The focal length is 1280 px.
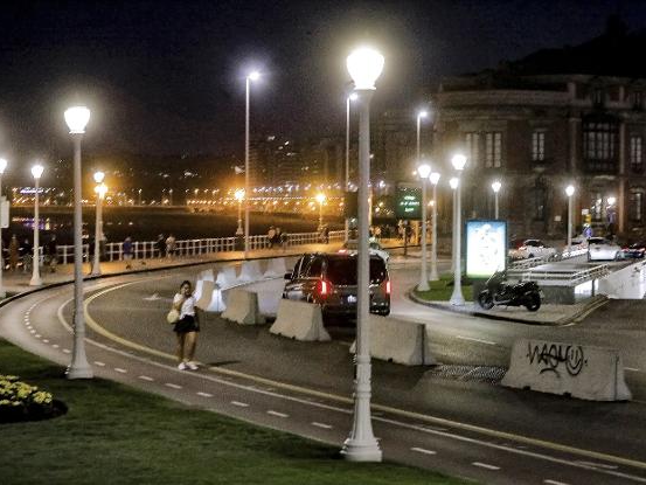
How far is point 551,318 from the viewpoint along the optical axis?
3748cm

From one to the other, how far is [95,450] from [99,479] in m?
1.94

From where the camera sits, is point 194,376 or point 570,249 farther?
point 570,249

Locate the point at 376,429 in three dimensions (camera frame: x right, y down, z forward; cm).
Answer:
(74, 257, 1755)

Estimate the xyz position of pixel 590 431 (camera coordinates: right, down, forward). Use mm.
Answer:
(3750, 2653, 17899)

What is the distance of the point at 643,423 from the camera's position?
1854cm

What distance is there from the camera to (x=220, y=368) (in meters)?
24.8

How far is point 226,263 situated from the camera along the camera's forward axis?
234ft

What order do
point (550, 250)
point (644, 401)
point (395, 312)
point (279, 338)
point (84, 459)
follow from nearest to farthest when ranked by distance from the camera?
point (84, 459) → point (644, 401) → point (279, 338) → point (395, 312) → point (550, 250)

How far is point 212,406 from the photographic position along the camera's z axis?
19606 mm

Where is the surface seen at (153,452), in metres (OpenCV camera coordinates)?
(-1.94, 2.41, 14.64)

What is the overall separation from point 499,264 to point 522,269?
8.43 metres

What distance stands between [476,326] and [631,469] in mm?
19942

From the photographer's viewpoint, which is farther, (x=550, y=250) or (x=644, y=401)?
(x=550, y=250)

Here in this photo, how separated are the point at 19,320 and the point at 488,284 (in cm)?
1472

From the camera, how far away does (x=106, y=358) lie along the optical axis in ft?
85.9

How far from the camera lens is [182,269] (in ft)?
214

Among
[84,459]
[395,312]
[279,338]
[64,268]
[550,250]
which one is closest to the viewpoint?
[84,459]

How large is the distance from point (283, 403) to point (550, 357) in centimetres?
511

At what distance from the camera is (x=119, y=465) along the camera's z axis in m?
13.7

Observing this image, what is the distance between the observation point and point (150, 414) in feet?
58.5

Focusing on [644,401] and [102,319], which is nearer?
[644,401]

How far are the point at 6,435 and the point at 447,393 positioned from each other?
853 cm
